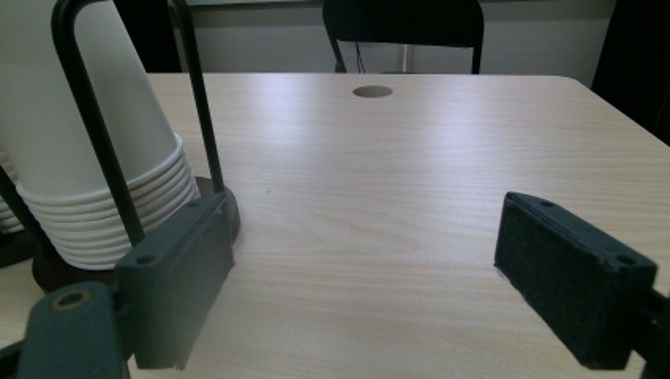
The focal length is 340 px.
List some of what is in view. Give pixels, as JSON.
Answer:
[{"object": "black wire holder", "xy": [201, 101]}]

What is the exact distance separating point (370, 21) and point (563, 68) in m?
0.918

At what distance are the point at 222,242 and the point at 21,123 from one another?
0.110 metres

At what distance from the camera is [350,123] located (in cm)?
34.5

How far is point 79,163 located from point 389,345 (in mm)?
150

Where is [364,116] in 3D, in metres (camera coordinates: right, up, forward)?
(0.031, 0.076, 0.359)

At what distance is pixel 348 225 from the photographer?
210 mm

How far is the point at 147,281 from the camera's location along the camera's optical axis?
0.207 ft

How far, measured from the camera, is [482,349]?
0.139m

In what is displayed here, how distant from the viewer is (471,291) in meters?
0.163

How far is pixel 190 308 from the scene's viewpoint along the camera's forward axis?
0.074 meters

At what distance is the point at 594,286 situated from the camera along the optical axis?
0.200ft

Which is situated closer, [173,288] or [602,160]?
[173,288]

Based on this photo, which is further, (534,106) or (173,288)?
(534,106)

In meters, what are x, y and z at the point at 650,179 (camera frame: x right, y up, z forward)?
(0.219, 0.007, 0.236)

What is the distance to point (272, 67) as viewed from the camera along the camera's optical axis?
159.6 centimetres

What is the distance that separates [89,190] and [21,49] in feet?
0.187

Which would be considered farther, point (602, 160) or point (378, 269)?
point (602, 160)
